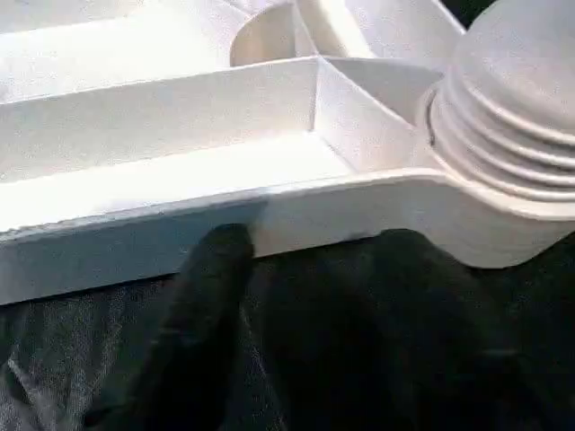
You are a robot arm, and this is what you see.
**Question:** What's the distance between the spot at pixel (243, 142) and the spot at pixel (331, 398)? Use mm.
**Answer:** 133 mm

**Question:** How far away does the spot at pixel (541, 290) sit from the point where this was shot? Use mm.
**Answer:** Roughly 135 mm from the viewpoint.

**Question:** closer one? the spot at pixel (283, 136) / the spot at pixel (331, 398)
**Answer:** Pretty sure it's the spot at pixel (331, 398).

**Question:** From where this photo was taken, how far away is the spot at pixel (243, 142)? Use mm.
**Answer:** Approximately 194 mm.

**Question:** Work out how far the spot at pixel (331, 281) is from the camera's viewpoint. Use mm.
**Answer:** 139 mm from the camera.

